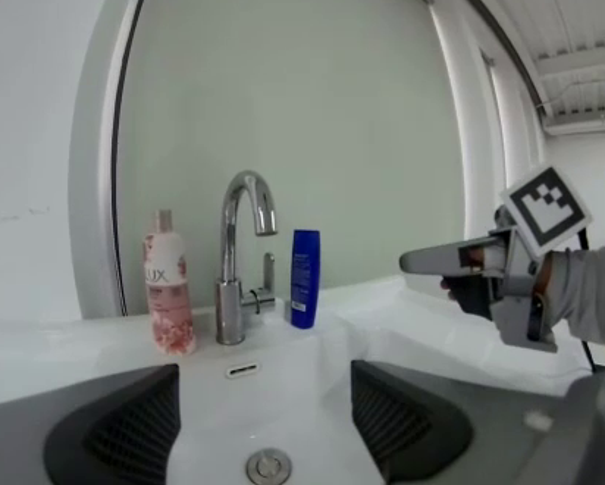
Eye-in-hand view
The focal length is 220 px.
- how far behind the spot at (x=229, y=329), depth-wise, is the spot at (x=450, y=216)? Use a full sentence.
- The depth of the spot at (x=450, y=216) exceeds that of the spot at (x=229, y=329) by 72.9 cm.
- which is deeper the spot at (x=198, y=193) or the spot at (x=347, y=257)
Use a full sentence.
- Of the two, the spot at (x=198, y=193) and the spot at (x=347, y=257), the farther is the spot at (x=347, y=257).
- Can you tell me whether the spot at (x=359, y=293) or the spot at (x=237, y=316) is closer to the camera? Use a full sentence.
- The spot at (x=359, y=293) and the spot at (x=237, y=316) differ in depth, and the closer of them is the spot at (x=237, y=316).
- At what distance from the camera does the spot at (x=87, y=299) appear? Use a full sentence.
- Relative to the camera, the spot at (x=87, y=299) sits at a depth of 27.1 cm.
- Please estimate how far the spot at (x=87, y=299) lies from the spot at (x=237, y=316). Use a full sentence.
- distance from the spot at (x=87, y=299) to the spot at (x=237, y=316) is roughly 27.9 cm
